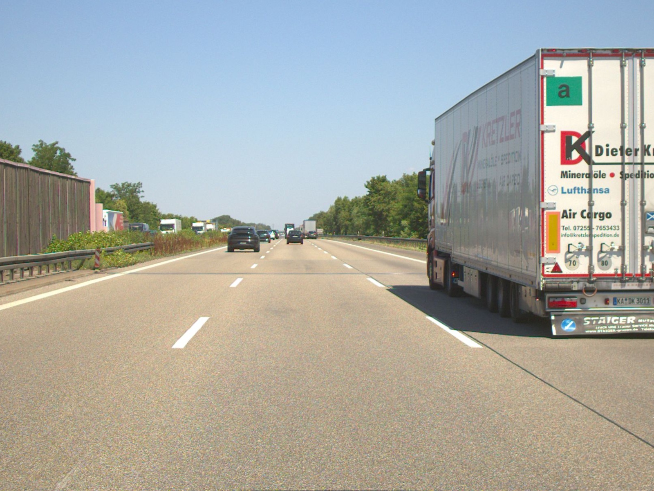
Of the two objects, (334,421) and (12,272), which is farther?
(12,272)

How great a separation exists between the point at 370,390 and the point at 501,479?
4.74 m

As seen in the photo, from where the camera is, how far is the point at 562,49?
18047mm

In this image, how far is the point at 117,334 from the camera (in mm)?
19661

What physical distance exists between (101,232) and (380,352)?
35.0 m

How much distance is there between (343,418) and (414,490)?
10.2 ft

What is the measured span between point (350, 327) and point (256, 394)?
8.06 metres

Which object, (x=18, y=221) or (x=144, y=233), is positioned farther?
(x=144, y=233)

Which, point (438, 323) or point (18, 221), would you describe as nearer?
point (438, 323)

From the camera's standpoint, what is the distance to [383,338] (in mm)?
19099

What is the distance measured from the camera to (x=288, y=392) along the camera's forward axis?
13.0 m

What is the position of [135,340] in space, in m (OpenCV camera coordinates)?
(-2.57, 1.26, 18.78)

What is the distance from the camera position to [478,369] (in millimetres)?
15177

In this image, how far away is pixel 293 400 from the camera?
12.5 m

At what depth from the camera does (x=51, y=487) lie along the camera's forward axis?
8304 millimetres

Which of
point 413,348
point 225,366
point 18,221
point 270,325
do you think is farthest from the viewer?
point 18,221

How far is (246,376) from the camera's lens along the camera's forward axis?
1450cm

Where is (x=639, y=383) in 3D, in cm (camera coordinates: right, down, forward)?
(312, 136, 1399)

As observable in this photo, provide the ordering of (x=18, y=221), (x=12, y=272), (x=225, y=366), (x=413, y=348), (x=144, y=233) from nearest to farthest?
1. (x=225, y=366)
2. (x=413, y=348)
3. (x=12, y=272)
4. (x=18, y=221)
5. (x=144, y=233)

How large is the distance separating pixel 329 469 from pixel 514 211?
46.5ft

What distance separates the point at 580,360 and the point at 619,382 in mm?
2284

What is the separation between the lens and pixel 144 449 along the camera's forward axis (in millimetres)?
9719

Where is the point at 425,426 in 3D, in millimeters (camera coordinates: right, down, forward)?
(760, 1384, 10826)
